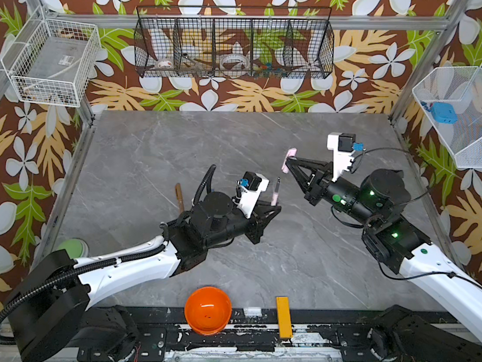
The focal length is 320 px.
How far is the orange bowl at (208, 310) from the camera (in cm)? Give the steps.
Edge pixels: (197, 289), (219, 332)
Actual size ≈ 10.9 cm
Size in pixels = sqrt((219 - 197)^2 + (332 - 289)^2) = 48 px
Distance from the camera = focal length * actual size / size in pixels = 320 * 10.9 / 48 = 72.7 cm
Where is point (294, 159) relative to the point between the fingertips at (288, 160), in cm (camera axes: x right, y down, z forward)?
1.3, -0.3, -0.5
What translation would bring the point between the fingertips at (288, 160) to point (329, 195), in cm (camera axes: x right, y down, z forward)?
6.8, 6.6, -6.3
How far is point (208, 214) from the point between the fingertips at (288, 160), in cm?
22.0
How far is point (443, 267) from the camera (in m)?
0.502
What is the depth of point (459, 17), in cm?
92.0
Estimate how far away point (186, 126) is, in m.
1.220
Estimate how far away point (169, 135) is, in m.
1.182
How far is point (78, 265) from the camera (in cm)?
46.1
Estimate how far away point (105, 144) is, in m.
1.150
